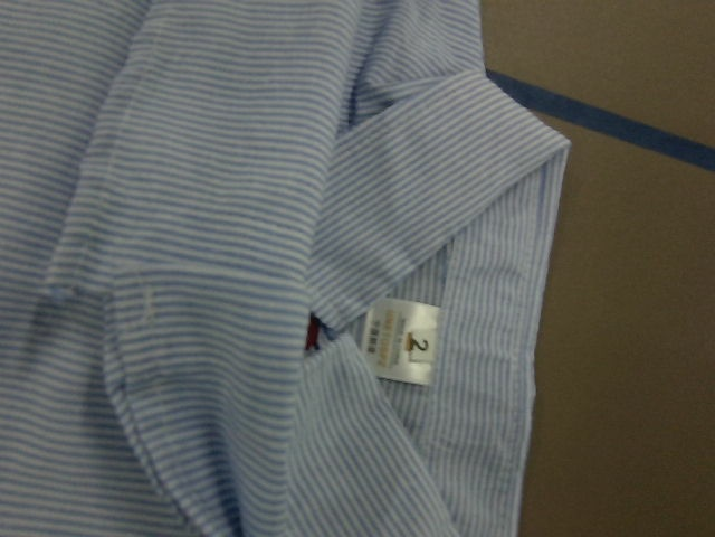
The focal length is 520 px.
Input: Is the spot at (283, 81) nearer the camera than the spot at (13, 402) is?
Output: no
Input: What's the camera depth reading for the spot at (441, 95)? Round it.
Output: Around 7 inches.
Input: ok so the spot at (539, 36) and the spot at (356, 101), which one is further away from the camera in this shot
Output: The more distant is the spot at (539, 36).
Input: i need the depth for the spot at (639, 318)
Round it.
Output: About 7 inches from the camera.
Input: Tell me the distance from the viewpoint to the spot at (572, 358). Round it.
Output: The camera is 7 inches from the spot at (572, 358).
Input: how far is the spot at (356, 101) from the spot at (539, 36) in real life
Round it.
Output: approx 3 inches
